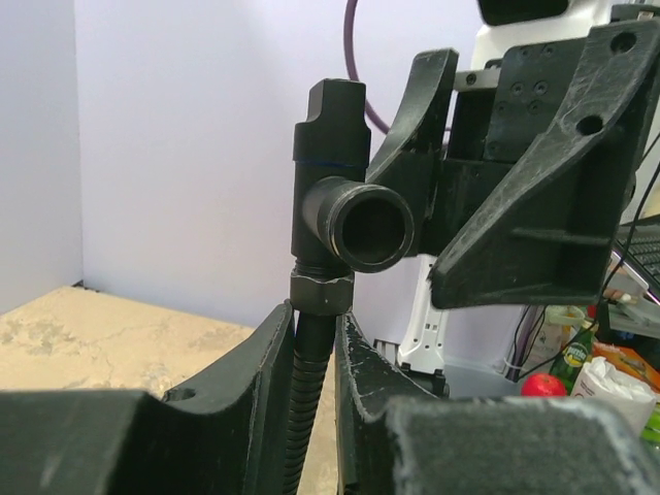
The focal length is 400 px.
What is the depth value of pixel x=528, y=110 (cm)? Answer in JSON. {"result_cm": 17.1}
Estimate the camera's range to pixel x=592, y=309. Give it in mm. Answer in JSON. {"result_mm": 1132}
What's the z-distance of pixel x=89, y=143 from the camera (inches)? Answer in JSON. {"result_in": 35.3}
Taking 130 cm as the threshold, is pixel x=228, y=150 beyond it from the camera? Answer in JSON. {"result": false}
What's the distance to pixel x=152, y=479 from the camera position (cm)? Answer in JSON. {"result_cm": 4.3}
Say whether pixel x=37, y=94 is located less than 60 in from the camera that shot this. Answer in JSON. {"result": true}
